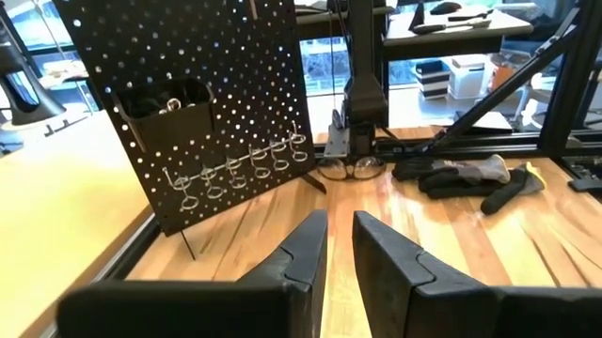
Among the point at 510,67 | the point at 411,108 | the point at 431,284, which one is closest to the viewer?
the point at 431,284

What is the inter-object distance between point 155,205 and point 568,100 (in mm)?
724

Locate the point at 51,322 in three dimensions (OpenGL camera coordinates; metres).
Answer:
(-0.362, -0.216, -0.432)

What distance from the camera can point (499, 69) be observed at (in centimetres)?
267.5

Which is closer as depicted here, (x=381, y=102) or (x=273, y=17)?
(x=273, y=17)

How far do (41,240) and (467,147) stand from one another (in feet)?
2.84

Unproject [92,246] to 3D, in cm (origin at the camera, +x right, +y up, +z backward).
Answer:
(-38.1, -13.4, -54.5)

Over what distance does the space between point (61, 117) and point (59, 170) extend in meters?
1.06

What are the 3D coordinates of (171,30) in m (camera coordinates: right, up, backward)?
(-0.168, 0.180, -0.384)

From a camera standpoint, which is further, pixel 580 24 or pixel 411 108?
pixel 411 108

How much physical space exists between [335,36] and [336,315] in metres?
0.73

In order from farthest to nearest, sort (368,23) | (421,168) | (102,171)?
(102,171), (421,168), (368,23)

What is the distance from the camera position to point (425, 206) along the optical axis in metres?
0.52

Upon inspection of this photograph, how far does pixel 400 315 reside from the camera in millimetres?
62

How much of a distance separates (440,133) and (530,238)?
0.26 m

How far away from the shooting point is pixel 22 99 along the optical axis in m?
1.60

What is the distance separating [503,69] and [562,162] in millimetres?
2526

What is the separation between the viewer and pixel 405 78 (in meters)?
3.40

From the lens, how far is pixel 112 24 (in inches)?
13.85

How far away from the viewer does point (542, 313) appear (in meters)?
0.03

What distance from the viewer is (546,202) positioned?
488 mm

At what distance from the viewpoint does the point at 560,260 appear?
1.284ft
